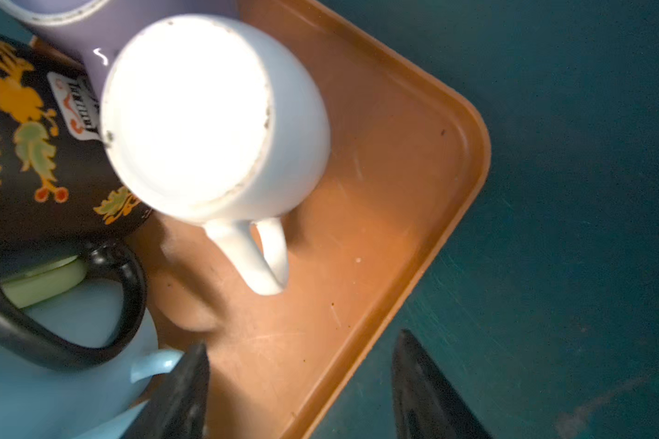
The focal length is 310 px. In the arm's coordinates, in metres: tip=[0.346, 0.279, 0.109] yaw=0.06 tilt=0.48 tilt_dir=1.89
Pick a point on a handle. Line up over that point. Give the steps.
Handle: at (261, 266)
Spot straight below the gripper: (308, 272)
Offset right in the image ≈ -0.015 m
Offset up in the image ≈ 0.019 m
Image right, in the arm's axes = (cos(yaw), sin(yaw)) = (cos(0.06), sin(0.06)) = (0.998, 0.060)
Image up, in the arm's axes = (-sin(yaw), cos(yaw)) = (-0.060, 0.998)
Move = offset right × image right + offset up × image up = -0.015 × (0.998, 0.060) + 0.019 × (-0.060, 0.998) = (-0.016, 0.018) m
Target = tip + move = (0.346, 0.279) + (-0.016, 0.018) = (0.330, 0.297) m
Distance to move = √((-0.016)² + 0.018²) = 0.024 m
Already lined up (within 0.02 m)? 0.024 ≥ 0.02, so no
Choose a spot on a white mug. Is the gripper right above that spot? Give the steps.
White mug: at (217, 128)
Spot straight below the gripper: (308, 272)
Offset right in the image ≈ -0.018 m
Offset up in the image ≈ 0.064 m
Image right, in the arm's axes = (cos(yaw), sin(yaw)) = (cos(0.06), sin(0.06)) = (0.998, 0.060)
Image up, in the arm's axes = (-sin(yaw), cos(yaw)) = (-0.060, 0.998)
Move = offset right × image right + offset up × image up = -0.018 × (0.998, 0.060) + 0.064 × (-0.060, 0.998) = (-0.022, 0.063) m
Target = tip + move = (0.346, 0.279) + (-0.022, 0.063) = (0.324, 0.342) m
Distance to move = √((-0.022)² + 0.063²) = 0.067 m
Lined up (within 0.02 m)? 0.067 ≥ 0.02, so no
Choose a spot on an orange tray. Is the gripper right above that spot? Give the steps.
Orange tray: at (369, 230)
Spot straight below the gripper: (308, 272)
Offset right in the image ≈ 0.036 m
Offset up in the image ≈ 0.025 m
Image right, in the arm's axes = (cos(yaw), sin(yaw)) = (cos(0.06), sin(0.06)) = (0.998, 0.060)
Image up, in the arm's axes = (-sin(yaw), cos(yaw)) = (-0.060, 0.998)
Move = offset right × image right + offset up × image up = 0.036 × (0.998, 0.060) + 0.025 × (-0.060, 0.998) = (0.034, 0.027) m
Target = tip + move = (0.346, 0.279) + (0.034, 0.027) = (0.380, 0.306) m
Distance to move = √(0.034² + 0.027²) = 0.043 m
Lined up (within 0.02 m)? 0.043 ≥ 0.02, so no
